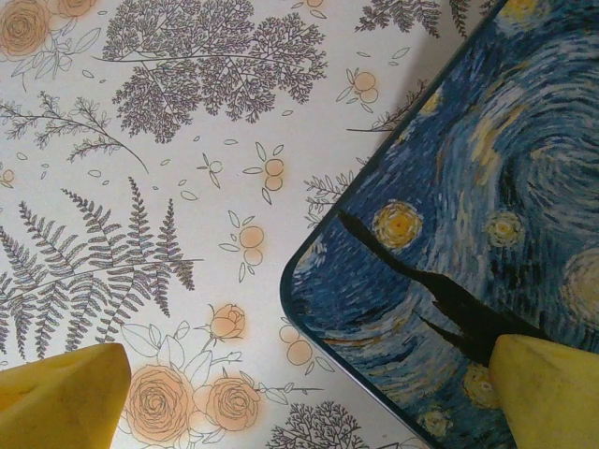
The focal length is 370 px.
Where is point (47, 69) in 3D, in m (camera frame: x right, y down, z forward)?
(-0.154, -0.093, 0.217)

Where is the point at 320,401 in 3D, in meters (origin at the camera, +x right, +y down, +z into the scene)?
(0.008, 0.084, 0.173)

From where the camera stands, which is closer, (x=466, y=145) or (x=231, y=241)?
(x=466, y=145)

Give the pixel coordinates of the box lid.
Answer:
(468, 187)

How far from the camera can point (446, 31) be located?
0.573 feet

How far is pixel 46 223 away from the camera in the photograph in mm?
209

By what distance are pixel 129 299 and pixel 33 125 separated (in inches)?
4.81

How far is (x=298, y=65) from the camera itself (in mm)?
188

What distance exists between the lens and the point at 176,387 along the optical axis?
18.7 cm

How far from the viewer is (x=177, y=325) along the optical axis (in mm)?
189

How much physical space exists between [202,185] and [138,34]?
0.099 m

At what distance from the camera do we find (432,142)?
120 millimetres

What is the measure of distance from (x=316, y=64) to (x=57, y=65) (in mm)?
157

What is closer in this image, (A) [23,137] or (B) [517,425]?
(B) [517,425]

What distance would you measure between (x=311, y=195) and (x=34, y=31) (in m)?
0.202

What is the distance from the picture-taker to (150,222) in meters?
0.196

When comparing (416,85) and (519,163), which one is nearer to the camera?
(519,163)

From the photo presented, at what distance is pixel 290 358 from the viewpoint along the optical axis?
177 millimetres
